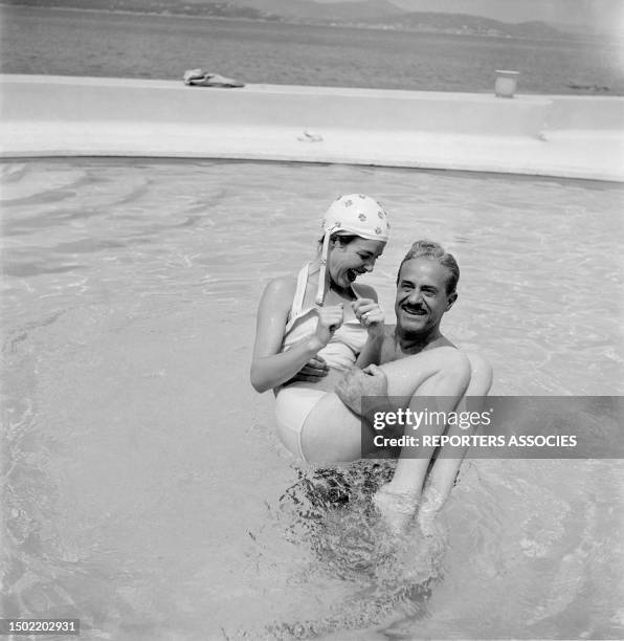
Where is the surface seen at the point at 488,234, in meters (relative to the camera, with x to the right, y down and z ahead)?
(1.73, -0.85, 8.34)

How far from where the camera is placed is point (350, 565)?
3.06m

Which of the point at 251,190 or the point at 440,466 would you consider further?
the point at 251,190

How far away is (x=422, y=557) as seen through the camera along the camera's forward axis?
120 inches

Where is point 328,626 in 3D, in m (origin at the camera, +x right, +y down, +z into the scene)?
(0.05, 1.03, 2.85)

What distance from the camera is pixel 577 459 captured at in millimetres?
4363

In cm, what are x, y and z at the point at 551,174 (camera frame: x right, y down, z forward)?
(293, -179, 1040)

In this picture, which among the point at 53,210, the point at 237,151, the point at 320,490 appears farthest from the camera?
the point at 237,151

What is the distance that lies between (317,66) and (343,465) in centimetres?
7483

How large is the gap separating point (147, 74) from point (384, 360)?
6182cm

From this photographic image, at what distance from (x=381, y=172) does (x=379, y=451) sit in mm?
7471

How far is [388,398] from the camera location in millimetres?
3070

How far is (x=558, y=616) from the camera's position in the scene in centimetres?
305

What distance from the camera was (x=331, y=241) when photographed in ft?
11.4

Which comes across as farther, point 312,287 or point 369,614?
point 312,287

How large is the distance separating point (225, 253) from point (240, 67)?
65266mm

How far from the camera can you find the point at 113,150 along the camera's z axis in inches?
395

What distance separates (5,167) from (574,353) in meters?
6.65

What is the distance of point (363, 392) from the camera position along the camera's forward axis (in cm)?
307

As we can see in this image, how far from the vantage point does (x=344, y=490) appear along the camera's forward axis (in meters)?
3.33

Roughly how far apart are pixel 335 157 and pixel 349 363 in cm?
719

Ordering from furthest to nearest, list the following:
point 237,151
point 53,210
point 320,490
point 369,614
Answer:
1. point 237,151
2. point 53,210
3. point 320,490
4. point 369,614

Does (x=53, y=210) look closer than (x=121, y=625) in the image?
No
